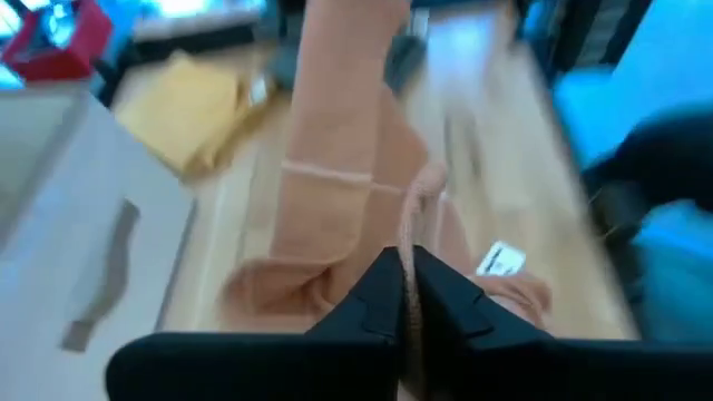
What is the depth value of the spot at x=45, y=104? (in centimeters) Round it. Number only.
36

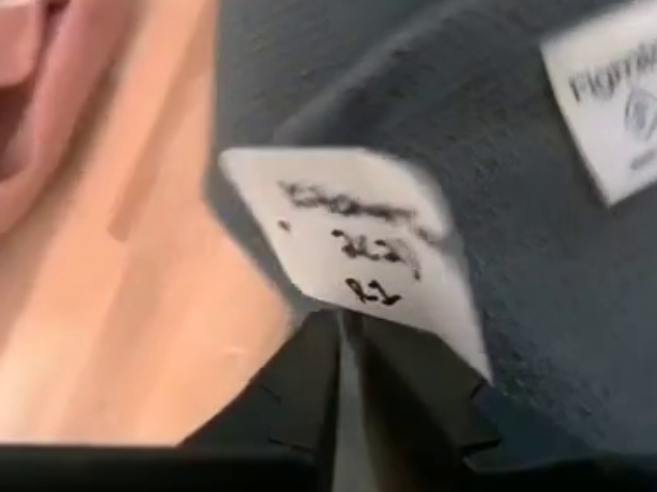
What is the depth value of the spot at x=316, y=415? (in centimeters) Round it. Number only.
7

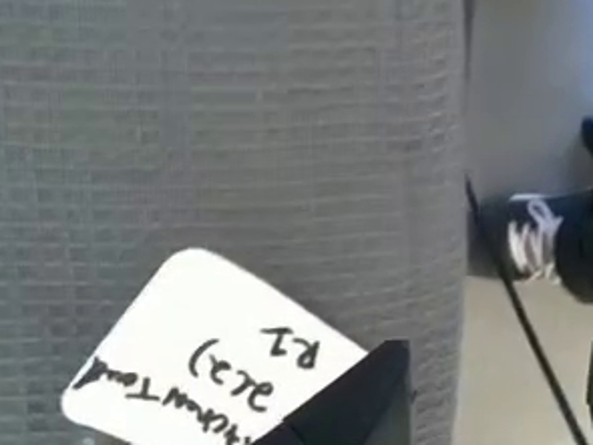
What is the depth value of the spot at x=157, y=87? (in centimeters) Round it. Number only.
13

